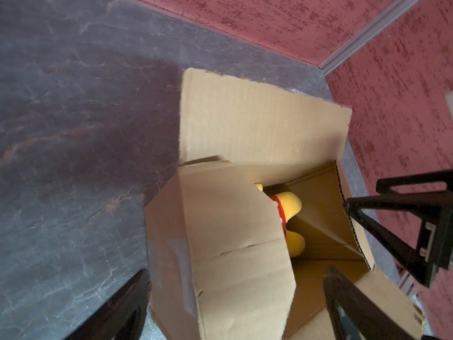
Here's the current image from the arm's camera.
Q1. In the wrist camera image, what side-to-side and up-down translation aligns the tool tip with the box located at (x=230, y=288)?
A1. left 3 mm, down 29 mm

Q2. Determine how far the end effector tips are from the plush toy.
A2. 225 mm

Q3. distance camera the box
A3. 120 mm

